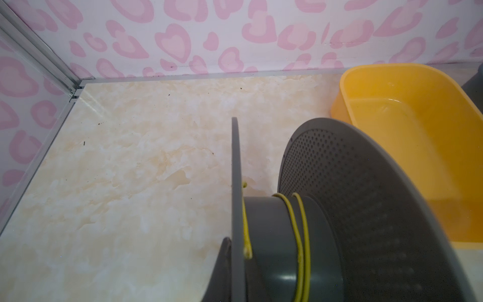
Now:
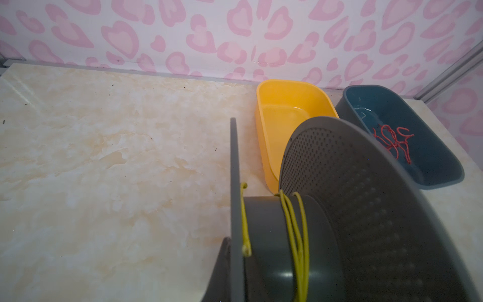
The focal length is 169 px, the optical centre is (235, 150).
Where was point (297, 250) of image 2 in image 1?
moved
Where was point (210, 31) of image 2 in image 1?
[271, 15]
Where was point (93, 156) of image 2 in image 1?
[159, 176]
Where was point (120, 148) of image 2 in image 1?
[183, 166]
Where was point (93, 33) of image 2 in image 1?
[148, 42]
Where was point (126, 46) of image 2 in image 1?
[178, 50]
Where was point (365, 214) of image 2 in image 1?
on the gripper
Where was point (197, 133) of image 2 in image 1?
[262, 143]
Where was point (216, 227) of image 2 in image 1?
hidden
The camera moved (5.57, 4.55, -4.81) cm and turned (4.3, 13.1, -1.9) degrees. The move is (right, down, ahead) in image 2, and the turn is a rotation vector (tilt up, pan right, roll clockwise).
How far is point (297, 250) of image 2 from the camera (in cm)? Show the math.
Same point in image 1: it moved, so can't triangulate
Estimated depth ≈ 10.0 cm
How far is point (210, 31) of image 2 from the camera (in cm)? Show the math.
Same point in image 1: (271, 15)
Lens distortion: small, but non-square pixels can throw off triangulation
Estimated depth ≈ 38.2 cm
